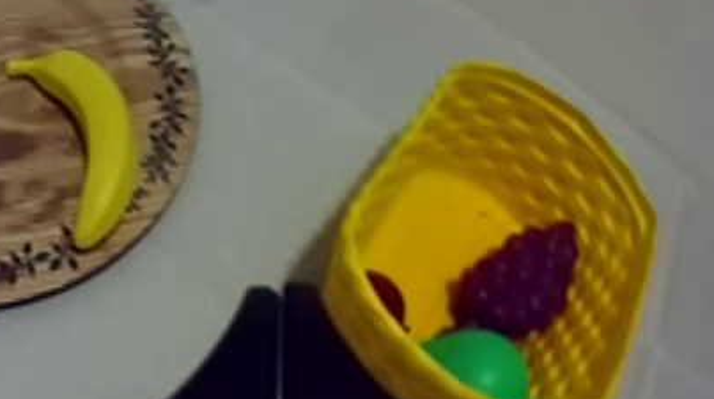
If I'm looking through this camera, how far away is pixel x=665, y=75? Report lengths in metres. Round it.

around 0.59 m

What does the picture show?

A gripper is beside a basket holding toy-like grapes, a round green object and a small dark red object, with a banana on a round patterned board nearby.

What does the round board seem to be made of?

Wood

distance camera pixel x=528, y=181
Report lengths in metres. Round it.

around 0.48 m

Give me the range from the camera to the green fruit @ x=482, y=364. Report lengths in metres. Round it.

around 0.37 m

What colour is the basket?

Yellow

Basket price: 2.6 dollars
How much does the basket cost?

The basket costs 2.6 dollars.

